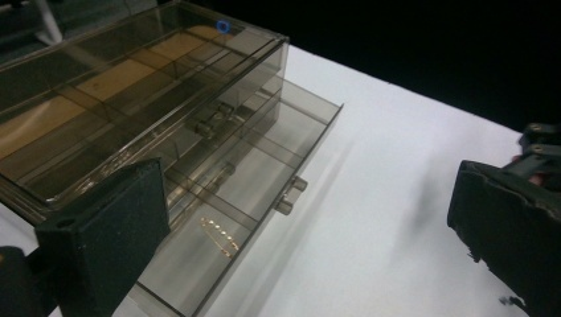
pixel 50,32 camera depth: 144.4cm
dist pixel 392,197 to pixel 52,243: 28.7cm
Distance (pixel 50,32, pixel 380,204): 184.6cm
pixel 52,243 depth (from camera): 5.5cm
distant one of pixel 385,115, pixel 308,61: pixel 308,61
